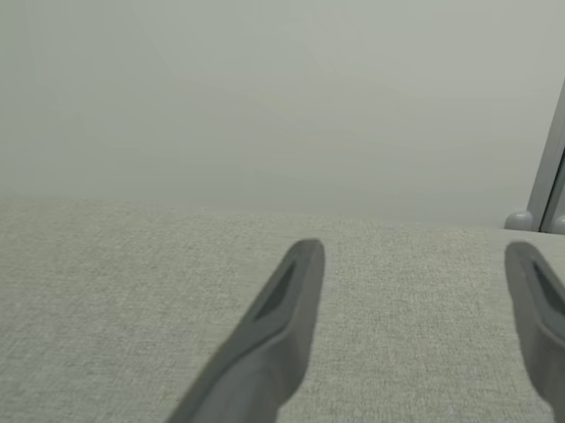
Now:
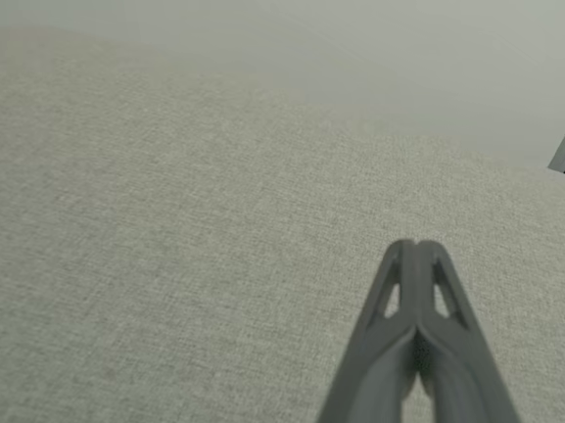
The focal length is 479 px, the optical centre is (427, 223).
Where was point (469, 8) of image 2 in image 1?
[405, 66]
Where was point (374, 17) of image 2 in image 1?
[307, 96]
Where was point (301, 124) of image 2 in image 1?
[224, 268]
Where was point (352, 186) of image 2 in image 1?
hidden
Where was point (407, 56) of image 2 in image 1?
[352, 128]
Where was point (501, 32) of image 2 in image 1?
[445, 84]
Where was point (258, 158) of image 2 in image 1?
[165, 343]
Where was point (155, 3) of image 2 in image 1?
[70, 129]
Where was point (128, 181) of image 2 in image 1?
out of view
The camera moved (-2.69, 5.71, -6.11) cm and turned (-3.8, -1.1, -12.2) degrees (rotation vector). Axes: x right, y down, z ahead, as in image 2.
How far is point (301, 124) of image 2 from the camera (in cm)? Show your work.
In image 1: (224, 268)
Lens distortion: small
With the camera's turn undone = (224, 268) rotated by (3.8, 1.1, 12.2) degrees = (233, 194)
Disparity in y = 194 - 124 = 70 px
Pixels from centre = 194 - 223 = -29 px
Depth = (focal length * move down - pixels from centre * move ahead) / disparity = (479 * 5.71 - (-29) * (-6.11)) / 70 = (2735.09 - 177.19) / 70 = 2557.9 / 70 = 36.5 cm
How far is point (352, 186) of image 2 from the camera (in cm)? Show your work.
In image 1: hidden, so can't triangulate
Depth by eye ~ 30.7 cm
